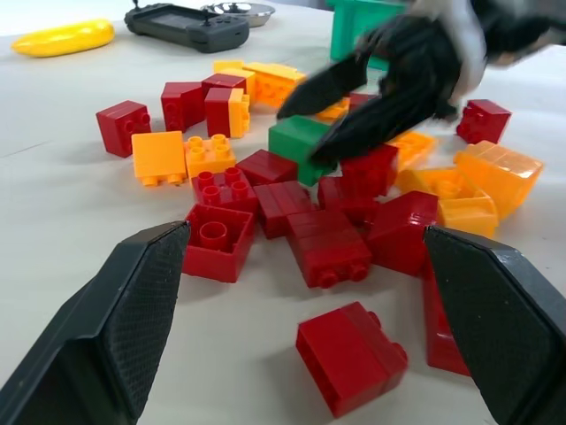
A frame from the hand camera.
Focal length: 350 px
Prompt: Could a parallel gripper set to 16 millimetres close around the red brick near column 351, row 355? Yes or no?
Response: No.

